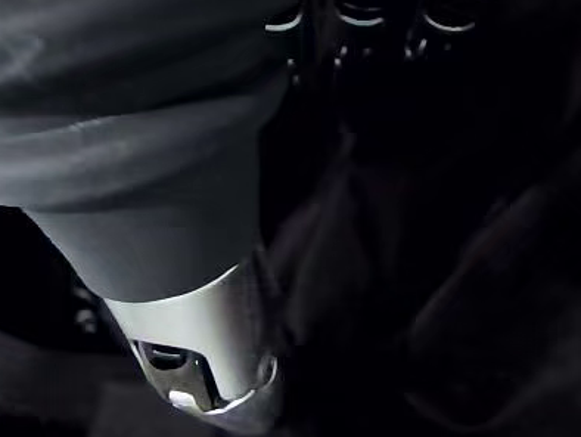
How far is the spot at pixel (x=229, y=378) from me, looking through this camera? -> About 7.5 cm.
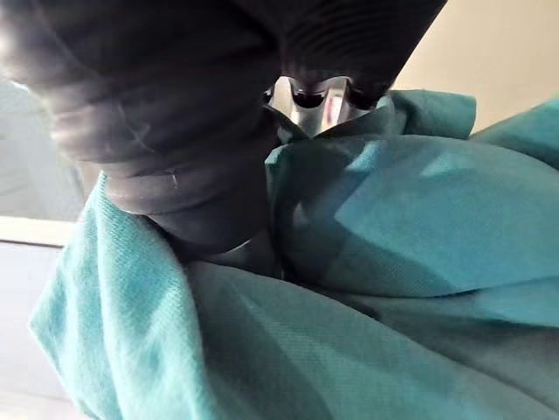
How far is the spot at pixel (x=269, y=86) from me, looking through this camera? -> About 6.2 cm.
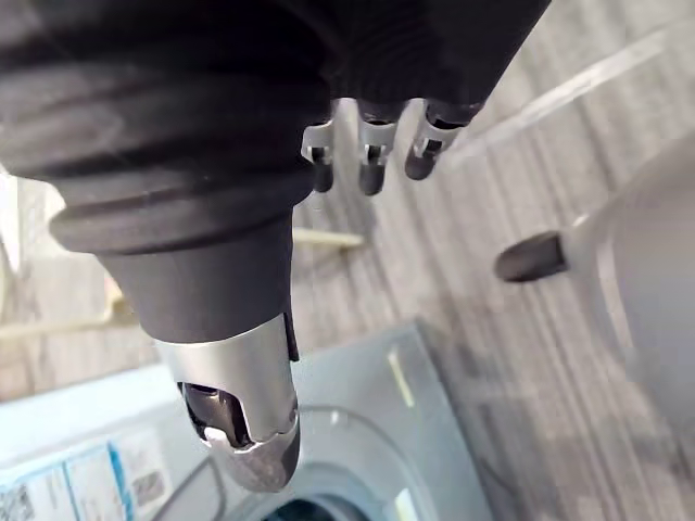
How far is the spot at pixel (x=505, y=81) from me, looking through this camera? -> About 56.7 cm.
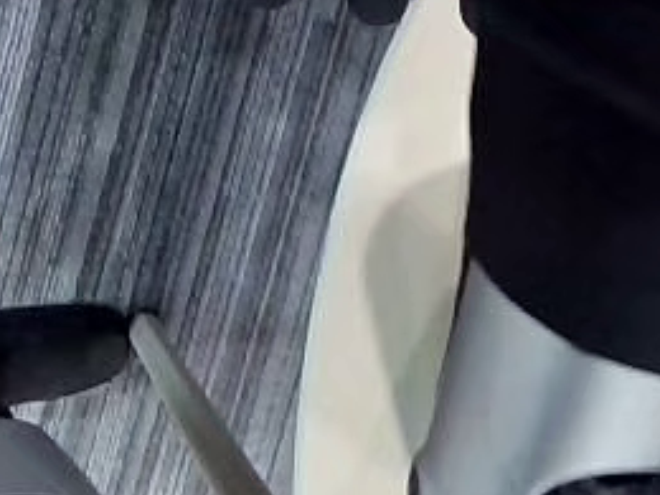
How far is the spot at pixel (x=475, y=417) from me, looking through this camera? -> About 8.3 cm.
